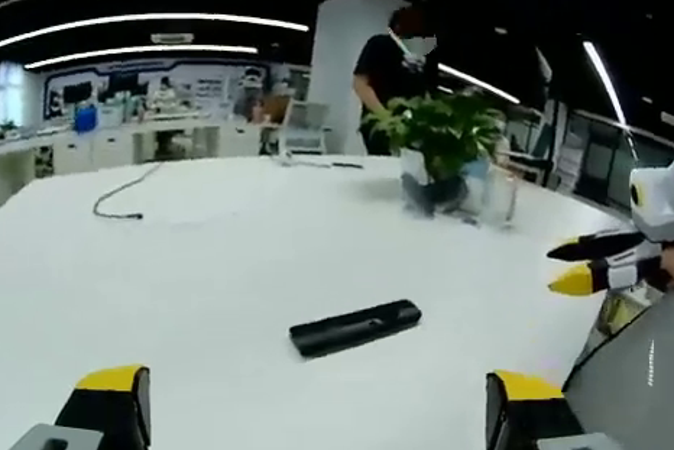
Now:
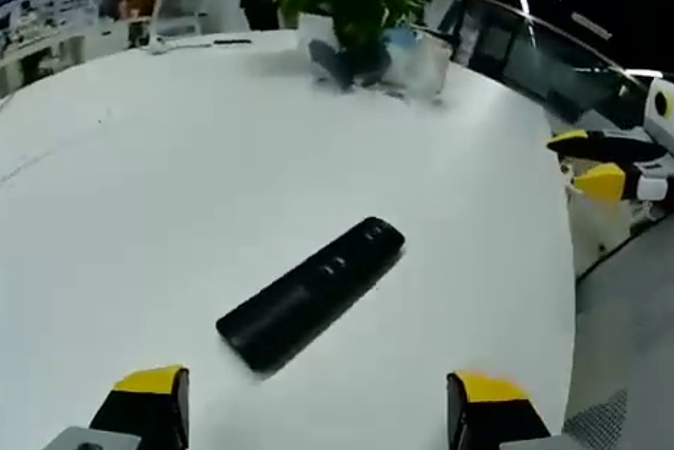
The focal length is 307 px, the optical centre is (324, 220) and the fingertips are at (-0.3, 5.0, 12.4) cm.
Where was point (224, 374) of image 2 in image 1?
[284, 355]
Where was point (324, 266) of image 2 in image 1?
[366, 321]
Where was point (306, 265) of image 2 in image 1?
[352, 315]
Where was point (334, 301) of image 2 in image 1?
[363, 335]
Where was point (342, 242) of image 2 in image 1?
[380, 308]
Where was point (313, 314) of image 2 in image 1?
[347, 337]
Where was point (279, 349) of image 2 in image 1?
[322, 348]
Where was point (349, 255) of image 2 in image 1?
[383, 317]
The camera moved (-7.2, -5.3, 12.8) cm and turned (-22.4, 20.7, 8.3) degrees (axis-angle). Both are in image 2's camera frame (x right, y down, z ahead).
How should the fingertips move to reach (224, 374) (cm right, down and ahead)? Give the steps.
Same point in image 1: (284, 355)
Lens distortion: large, but it has little effect on this depth
With the camera's turn undone = (284, 355) rotated by (22.4, -20.7, -8.3) degrees = (182, 246)
Shift in y = 246 − 374 = -128 px
Pixels from centre = 246 − 220 = 26 px
Depth = (focal length × move down − pixels from centre × move ahead) ÷ shift = (307 × (-5.3) − 26 × 12.8) ÷ (-128) = (-1627.1 − 332.8) ÷ (-128) = -1959.9 ÷ (-128) = 15.3 cm
Right of the camera ≈ -5.7 cm
Down from the camera ≈ 8.7 cm
Offset = (right, down, depth) − fingertips = (-5.7, 8.7, 15.3) − (-0.3, 5.0, 12.4) = (-5.4, 3.7, 2.9) cm
Between the fingers? no
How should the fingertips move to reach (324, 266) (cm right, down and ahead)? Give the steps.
Same point in image 1: (366, 321)
Lens distortion: small
With the camera's turn undone = (366, 321) rotated by (22.4, -20.7, -8.3) degrees = (258, 198)
Shift in y = 198 − 266 = -68 px
Pixels from centre = 198 − 220 = -22 px
Depth = (focal length × move down − pixels from centre × move ahead) ÷ shift = (307 × (-5.3) − (-22) × 12.8) ÷ (-68) = (-1627.1 − (-281.6)) ÷ (-68) = -1345.5 ÷ (-68) = 19.8 cm
Right of the camera = (x − centre x) × depth ÷ focal length = (324 − 324) × 19.8 ÷ 307 = 0.0 cm
Down from the camera = (y − centre y) × depth ÷ focal length = (266 − 220) × 19.8 ÷ 307 = 3.0 cm
Offset = (right, down, depth) − fingertips = (0.0, 3.0, 19.8) − (-0.3, 5.0, 12.4) = (0.3, -2.0, 7.4) cm
Between the fingers? no
